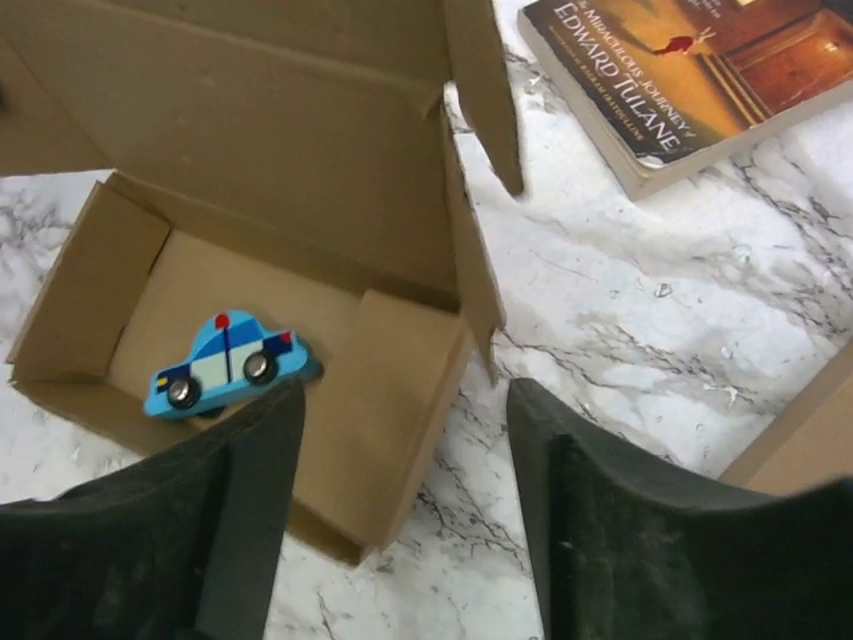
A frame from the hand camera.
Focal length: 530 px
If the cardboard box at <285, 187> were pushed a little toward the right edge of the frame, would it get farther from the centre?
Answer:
No.
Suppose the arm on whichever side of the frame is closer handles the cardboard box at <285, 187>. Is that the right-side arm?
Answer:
No.
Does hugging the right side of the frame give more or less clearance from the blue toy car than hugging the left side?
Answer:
More.
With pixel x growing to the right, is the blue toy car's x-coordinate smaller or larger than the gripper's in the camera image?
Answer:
Smaller.
